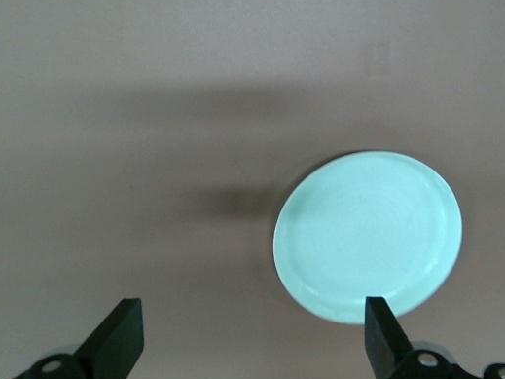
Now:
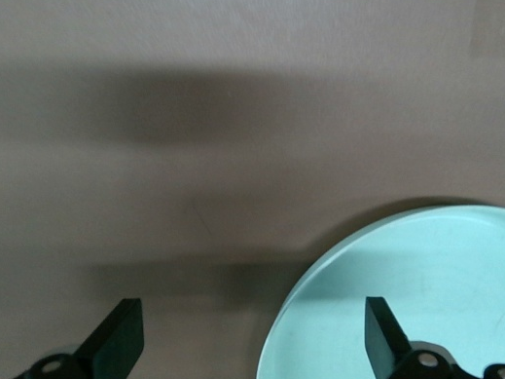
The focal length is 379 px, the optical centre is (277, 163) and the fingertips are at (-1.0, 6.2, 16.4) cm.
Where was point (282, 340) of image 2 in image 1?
[284, 235]
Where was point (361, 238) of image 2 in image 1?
[319, 173]
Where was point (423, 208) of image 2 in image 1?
[351, 155]
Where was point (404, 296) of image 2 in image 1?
[350, 207]
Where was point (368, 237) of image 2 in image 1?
[323, 172]
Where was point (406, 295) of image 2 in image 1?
[351, 206]
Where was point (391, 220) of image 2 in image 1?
[334, 162]
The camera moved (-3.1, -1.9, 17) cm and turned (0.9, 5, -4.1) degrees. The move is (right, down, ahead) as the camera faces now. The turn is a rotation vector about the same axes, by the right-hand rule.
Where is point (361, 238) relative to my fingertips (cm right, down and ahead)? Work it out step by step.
Same point in image 1: (319, 173)
Lens distortion: small
Without the rotation = (319, 173) rotated by (-0.9, -5, 4.1) degrees = (285, 181)
Disparity in x = 285 - 361 = -76 px
Pixels from centre = 285 - 277 = 8 px
Depth = (focal length × move right - pixels from centre × move ahead) / disparity = (379 × (-3.1) - 8 × 17) / (-76) = (-1174.9 - 136) / (-76) = -1310.9 / (-76) = 17.2 cm
Right of the camera = (x - centre x) × depth / focal length = (361 - 277) × 17.2 / 379 = 3.8 cm
Down from the camera = (y - centre y) × depth / focal length = (238 - 163) × 17.2 / 379 = 3.4 cm
From the fingertips = (right, down, depth) - fingertips = (3.8, 3.4, 17.2) - (-1.0, 6.2, 16.4) = (4.8, -2.8, 0.8) cm
Between the fingers? no
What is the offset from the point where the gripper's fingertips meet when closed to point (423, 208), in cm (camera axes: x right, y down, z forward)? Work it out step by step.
Same point in image 1: (351, 155)
Lens distortion: small
Without the rotation = (351, 155) rotated by (-0.9, -5, 4.1) degrees = (317, 165)
Disparity in x = 317 - 423 = -106 px
Pixels from centre = 317 - 277 = 40 px
Depth = (focal length × move right - pixels from centre × move ahead) / disparity = (379 × (-3.1) - 40 × 17) / (-106) = (-1174.9 - 680) / (-106) = -1854.9 / (-106) = 17.5 cm
Right of the camera = (x - centre x) × depth / focal length = (423 - 277) × 17.5 / 379 = 6.7 cm
Down from the camera = (y - centre y) × depth / focal length = (208 - 163) × 17.5 / 379 = 2.1 cm
From the fingertips = (right, down, depth) - fingertips = (6.7, 2.1, 17.5) - (-1.0, 6.2, 16.4) = (7.7, -4.1, 1.1) cm
Between the fingers? no
